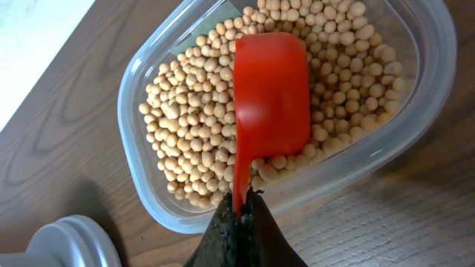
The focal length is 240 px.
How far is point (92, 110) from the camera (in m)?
0.304
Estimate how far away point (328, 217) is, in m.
0.156
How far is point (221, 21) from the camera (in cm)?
14.1
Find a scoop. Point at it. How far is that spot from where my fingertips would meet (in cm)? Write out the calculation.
Where the fingertips would meet: pixel (234, 220), depth ≈ 9.5 cm
Scoop: pixel (271, 64), depth ≈ 10.4 cm
Ahead = object depth - fingertip depth = 10.4 - 9.5 = 0.9 cm
Right of the fingertips ≈ 1.6 cm
Down from the fingertips ≈ -6.4 cm
Total distance = √(ahead² + right² + down²) = √(0.9² + 1.6² + (-6.4)²) = 6.7 cm
